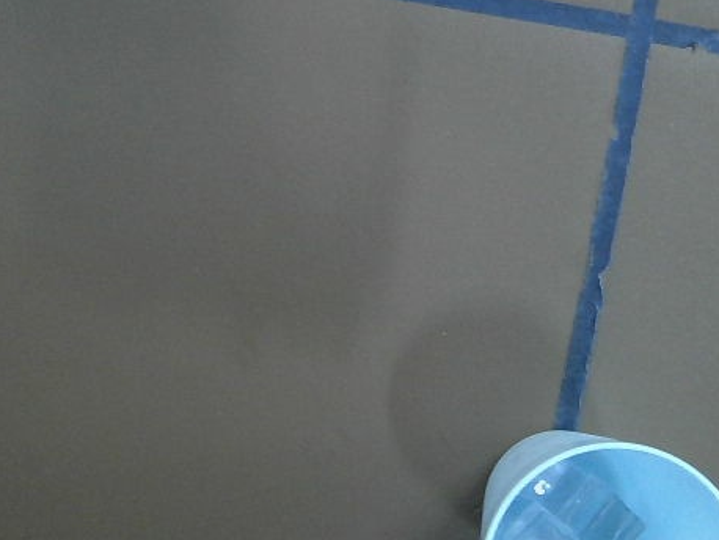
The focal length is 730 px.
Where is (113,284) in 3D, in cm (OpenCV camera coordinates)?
(-10.0, 0.6, 30.4)

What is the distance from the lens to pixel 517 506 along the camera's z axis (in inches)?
10.95

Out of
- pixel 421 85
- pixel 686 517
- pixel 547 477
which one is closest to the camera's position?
pixel 686 517

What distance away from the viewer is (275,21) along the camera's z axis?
30.4cm

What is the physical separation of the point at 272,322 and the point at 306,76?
0.334ft

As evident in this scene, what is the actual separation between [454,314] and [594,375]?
61mm

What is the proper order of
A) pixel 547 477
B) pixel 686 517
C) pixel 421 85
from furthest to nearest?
pixel 421 85, pixel 547 477, pixel 686 517

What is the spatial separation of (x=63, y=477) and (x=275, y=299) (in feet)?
0.368

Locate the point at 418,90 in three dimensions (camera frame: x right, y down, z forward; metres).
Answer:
(0.024, -0.073, 0.299)

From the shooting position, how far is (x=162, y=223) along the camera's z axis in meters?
0.303

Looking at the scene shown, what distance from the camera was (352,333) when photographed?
0.970ft

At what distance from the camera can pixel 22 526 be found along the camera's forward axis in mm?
301

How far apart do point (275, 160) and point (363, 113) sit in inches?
1.61

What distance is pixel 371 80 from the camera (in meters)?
0.300

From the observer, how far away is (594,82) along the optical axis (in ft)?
0.964

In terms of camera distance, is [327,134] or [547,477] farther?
[327,134]

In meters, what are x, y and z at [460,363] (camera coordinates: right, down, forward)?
(0.041, 0.038, 0.292)

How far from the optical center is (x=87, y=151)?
1.008 ft

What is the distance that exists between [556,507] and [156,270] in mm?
185

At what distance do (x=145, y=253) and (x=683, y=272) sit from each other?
218 millimetres

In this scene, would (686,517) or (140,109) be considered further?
(140,109)

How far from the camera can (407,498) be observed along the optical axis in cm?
29.0
